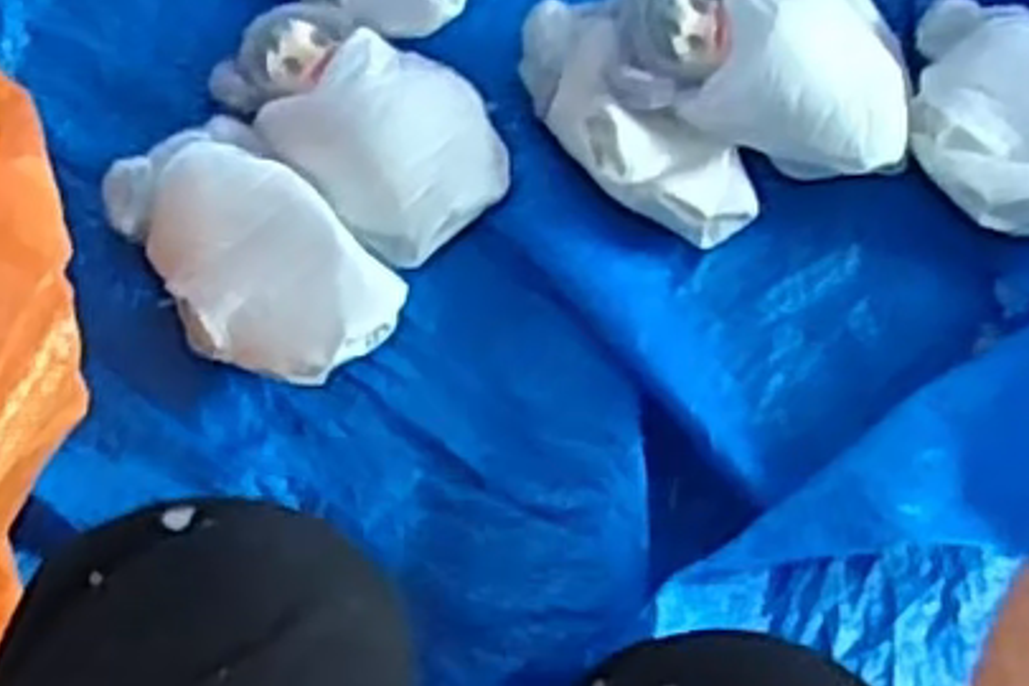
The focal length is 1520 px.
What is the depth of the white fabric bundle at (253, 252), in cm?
91.0
